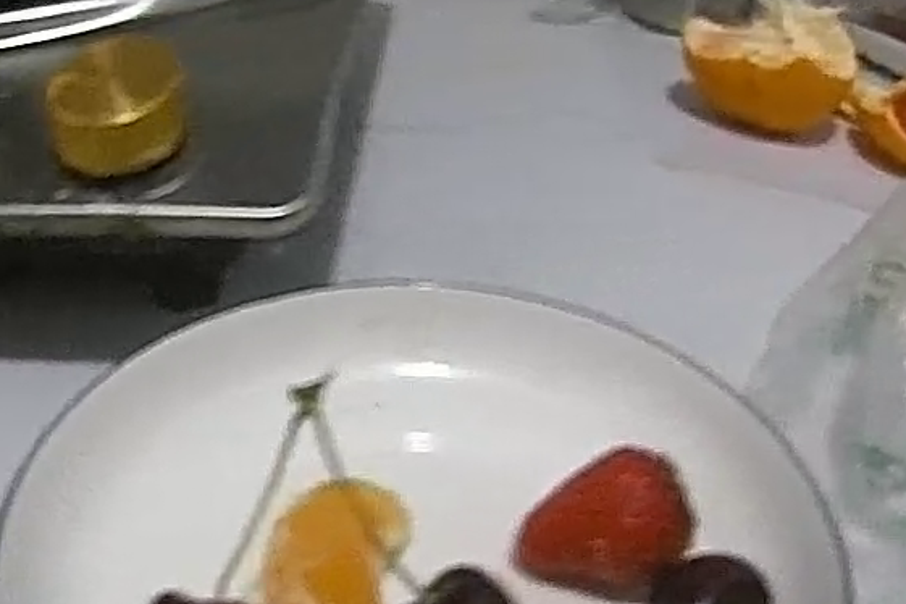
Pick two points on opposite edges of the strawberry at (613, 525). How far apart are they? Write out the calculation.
Physical size ~ 3.9 cm
Opposite edges: (554, 588), (673, 463)
Size in the image = sqrt((673 - 554)**2 + (588 - 463)**2) = 173 px
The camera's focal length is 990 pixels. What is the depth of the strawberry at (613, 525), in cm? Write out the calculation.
Depth = focal length * physical size / size in the image = 990 * 3.9 / 173 = 22.3 cm
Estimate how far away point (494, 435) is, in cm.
26.6
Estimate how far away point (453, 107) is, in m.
0.473
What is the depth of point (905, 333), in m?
0.249
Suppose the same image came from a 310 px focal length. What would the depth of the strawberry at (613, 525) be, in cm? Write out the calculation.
Depth = focal length * physical size / size in the image = 310 * 3.9 / 173 = 7.0 cm
